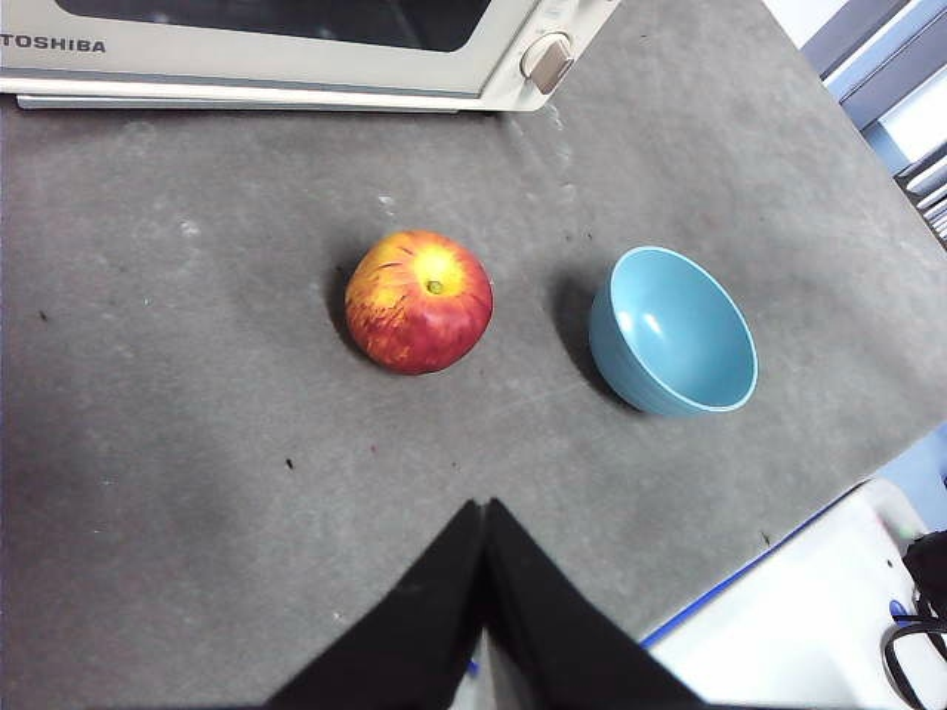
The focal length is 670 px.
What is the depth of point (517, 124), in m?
0.547
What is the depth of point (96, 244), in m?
0.325
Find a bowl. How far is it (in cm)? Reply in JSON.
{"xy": [669, 336], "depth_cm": 48.9}
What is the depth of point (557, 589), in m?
0.086
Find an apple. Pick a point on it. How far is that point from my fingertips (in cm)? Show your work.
Where the fingertips would meet: pixel (490, 517), depth ≈ 12.3 cm
Apple: pixel (419, 296), depth ≈ 32.6 cm
Forward = object depth − fingertip depth = 32.6 − 12.3 = 20.3 cm
Right of the fingertips ≈ -3.3 cm
Down from the fingertips ≈ -5.8 cm
Distance = √(forward² + right² + down²) = √(20.3² + (-3.3)² + (-5.8)²) = 21.4 cm
